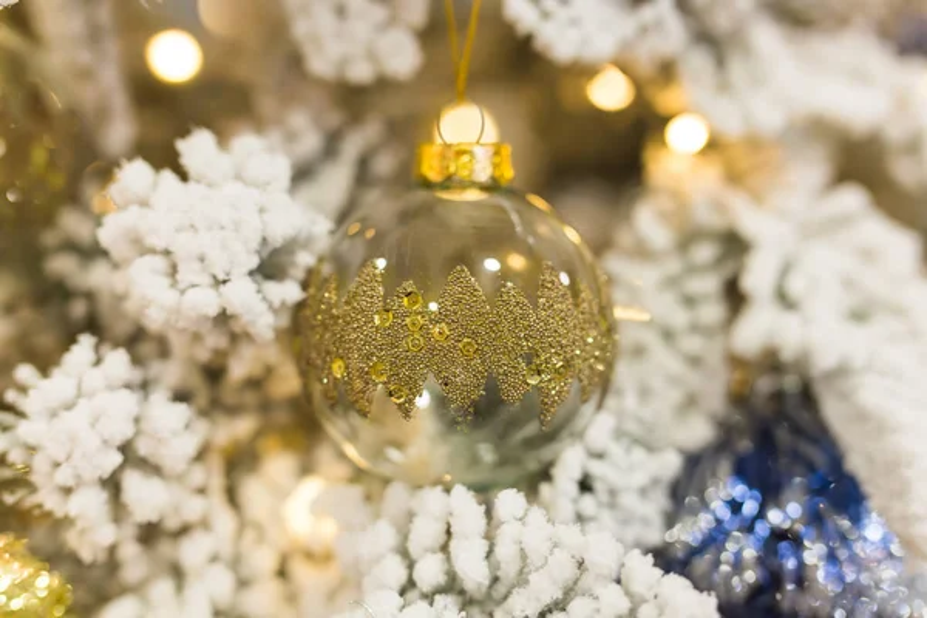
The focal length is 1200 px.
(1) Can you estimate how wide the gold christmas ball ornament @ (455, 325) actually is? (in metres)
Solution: 0.079 m or so.
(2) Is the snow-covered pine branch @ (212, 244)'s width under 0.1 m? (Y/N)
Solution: Y.
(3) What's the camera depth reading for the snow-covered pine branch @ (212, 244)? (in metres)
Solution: Approximately 0.295 m.
